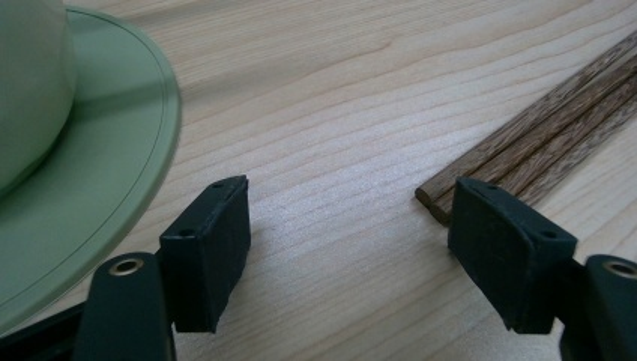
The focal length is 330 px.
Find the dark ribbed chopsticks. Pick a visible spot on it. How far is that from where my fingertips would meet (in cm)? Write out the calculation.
Where the fingertips would meet: at (346, 202), depth ≈ 11.4 cm
Dark ribbed chopsticks: at (549, 128), depth ≈ 12.6 cm
Ahead = object depth - fingertip depth = 12.6 - 11.4 = 1.2 cm
Right of the fingertips ≈ 8.0 cm
Down from the fingertips ≈ -2.8 cm
Distance = √(ahead² + right² + down²) = √(1.2² + 8.0² + (-2.8)²) = 8.6 cm
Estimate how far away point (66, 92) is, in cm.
10.4
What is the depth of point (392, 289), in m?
0.099
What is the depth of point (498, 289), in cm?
7.2
